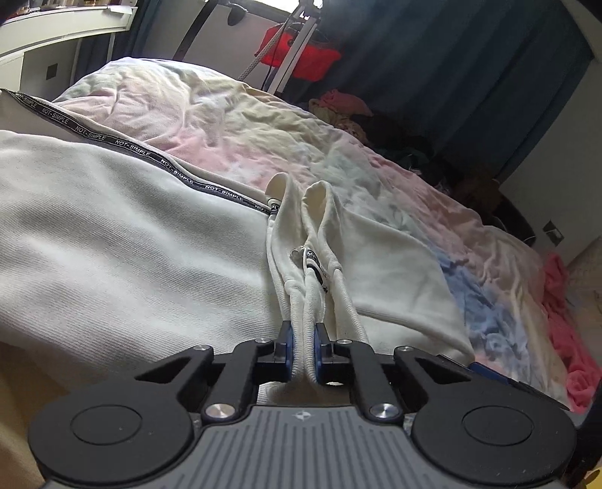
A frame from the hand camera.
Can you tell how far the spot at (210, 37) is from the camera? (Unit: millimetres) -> 1164 millimetres
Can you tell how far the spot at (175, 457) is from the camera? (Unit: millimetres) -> 42 millimetres
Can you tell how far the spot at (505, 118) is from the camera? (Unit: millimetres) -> 1360 millimetres
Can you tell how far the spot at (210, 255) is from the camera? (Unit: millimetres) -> 203 millimetres
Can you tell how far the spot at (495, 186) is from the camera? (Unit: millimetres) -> 1405 millimetres
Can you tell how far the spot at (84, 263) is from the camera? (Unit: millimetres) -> 127 millimetres
